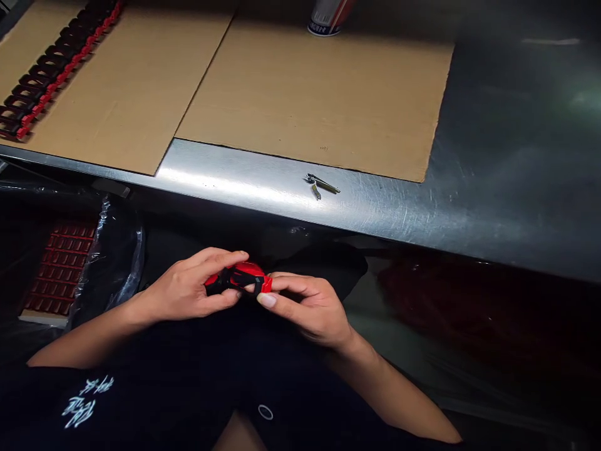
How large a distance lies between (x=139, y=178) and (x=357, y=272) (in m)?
0.56

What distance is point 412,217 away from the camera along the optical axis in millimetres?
395

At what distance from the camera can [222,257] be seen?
20.9cm

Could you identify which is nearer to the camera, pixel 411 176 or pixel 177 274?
pixel 177 274

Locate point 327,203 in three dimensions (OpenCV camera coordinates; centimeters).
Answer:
(3.6, -4.5, 35.0)

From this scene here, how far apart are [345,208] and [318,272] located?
301 mm

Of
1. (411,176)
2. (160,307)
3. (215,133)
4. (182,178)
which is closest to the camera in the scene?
(160,307)

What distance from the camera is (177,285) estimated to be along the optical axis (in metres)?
0.18

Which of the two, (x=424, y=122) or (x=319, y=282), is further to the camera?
(x=424, y=122)

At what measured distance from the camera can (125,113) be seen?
248mm

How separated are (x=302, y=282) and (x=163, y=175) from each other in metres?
0.29

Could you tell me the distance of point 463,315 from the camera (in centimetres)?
115.5

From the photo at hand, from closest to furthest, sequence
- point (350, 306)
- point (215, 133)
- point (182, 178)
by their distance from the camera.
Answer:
point (182, 178)
point (215, 133)
point (350, 306)

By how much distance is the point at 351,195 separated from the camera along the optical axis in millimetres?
367

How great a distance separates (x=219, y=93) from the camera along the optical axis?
314mm

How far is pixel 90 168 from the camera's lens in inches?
8.67

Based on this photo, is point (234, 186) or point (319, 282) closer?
point (319, 282)

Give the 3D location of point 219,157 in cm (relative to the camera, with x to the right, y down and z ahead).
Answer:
(-12.5, -15.0, 30.0)

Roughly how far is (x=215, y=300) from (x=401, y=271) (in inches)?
46.69

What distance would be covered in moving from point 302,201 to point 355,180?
9.5cm

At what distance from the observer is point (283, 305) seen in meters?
0.20

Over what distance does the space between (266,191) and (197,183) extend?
4.43 inches

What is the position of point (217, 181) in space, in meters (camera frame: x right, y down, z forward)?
(-0.127, -0.096, 0.295)
